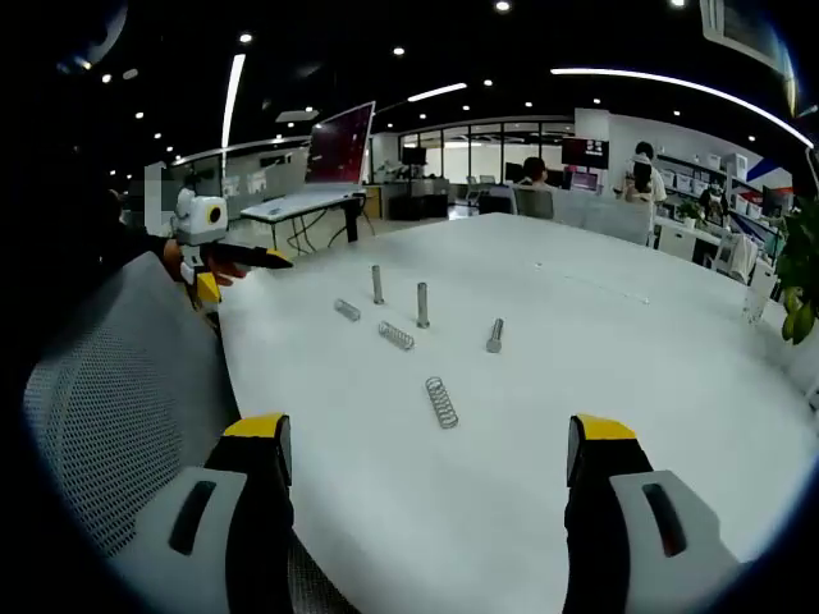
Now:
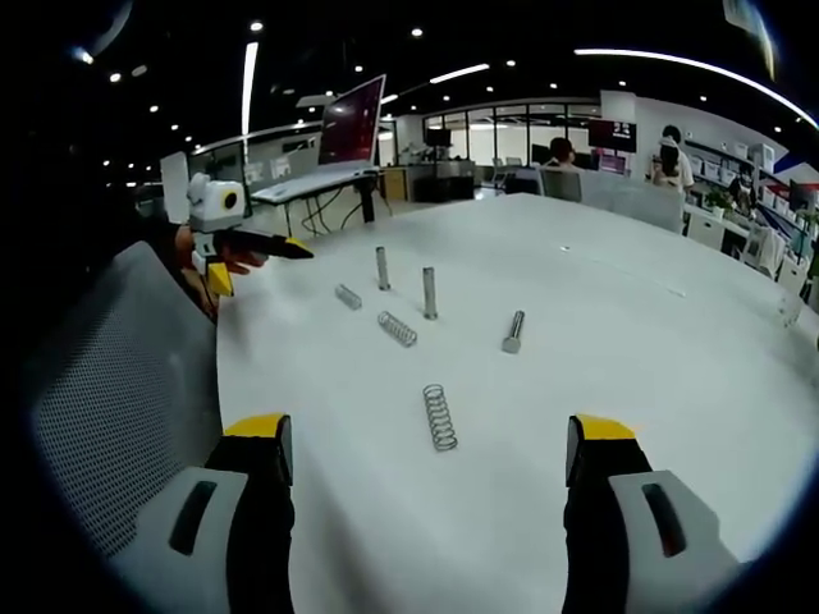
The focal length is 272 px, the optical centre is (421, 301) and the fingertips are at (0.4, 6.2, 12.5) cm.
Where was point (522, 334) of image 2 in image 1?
[501, 337]
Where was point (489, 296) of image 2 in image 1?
[471, 307]
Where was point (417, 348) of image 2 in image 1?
[415, 351]
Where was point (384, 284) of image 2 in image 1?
[378, 299]
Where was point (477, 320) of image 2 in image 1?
[464, 328]
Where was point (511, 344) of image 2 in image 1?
[493, 345]
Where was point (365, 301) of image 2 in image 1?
[363, 313]
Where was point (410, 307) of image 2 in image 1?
[403, 318]
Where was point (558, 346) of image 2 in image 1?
[536, 349]
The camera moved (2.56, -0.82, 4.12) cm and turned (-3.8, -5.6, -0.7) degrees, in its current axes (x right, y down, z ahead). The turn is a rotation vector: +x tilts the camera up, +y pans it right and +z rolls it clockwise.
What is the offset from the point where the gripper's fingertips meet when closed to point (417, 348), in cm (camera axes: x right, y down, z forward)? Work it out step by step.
Same point in image 1: (415, 351)
Lens distortion: small
With the camera's turn undone = (415, 351) rotated by (3.8, 5.6, 0.7) degrees = (441, 333)
Disparity in x = 441 − 417 = 24 px
Pixels from centre = 441 − 421 = 20 px
Depth = (focal length × move right − pixels from centre × move ahead) / disparity = (272 × 2.56 − 20 × 4.12) / 24 = (696.32 − 82.4) / 24 = 613.92 / 24 = 25.6 cm
Right of the camera = (x − centre x) × depth / focal length = (417 − 421) × 25.6 / 272 = -0.4 cm
Down from the camera = (y − centre y) × depth / focal length = (348 − 301) × 25.6 / 272 = 4.4 cm
Offset = (right, down, depth) − fingertips = (-0.4, 4.4, 25.6) − (0.4, 6.2, 12.5) = (-0.8, -1.8, 13.1) cm
Between the fingers? no
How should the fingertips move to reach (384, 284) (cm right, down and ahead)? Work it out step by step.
Same point in image 1: (378, 299)
Lens distortion: small
With the camera's turn undone = (378, 299) rotated by (3.8, 5.6, 0.7) degrees = (405, 281)
Disparity in x = 405 − 384 = 21 px
Pixels from centre = 405 − 421 = -16 px
Depth = (focal length × move right − pixels from centre × move ahead) / disparity = (272 × 2.56 − (-16) × 4.12) / 21 = (696.32 − (-65.92)) / 21 = 762.24 / 21 = 36.3 cm
Right of the camera = (x − centre x) × depth / focal length = (384 − 421) × 36.3 / 272 = -4.9 cm
Down from the camera = (y − centre y) × depth / focal length = (284 − 301) × 36.3 / 272 = -2.3 cm
Offset = (right, down, depth) − fingertips = (-4.9, -2.3, 36.3) − (0.4, 6.2, 12.5) = (-5.3, -8.5, 23.8) cm
Between the fingers? no
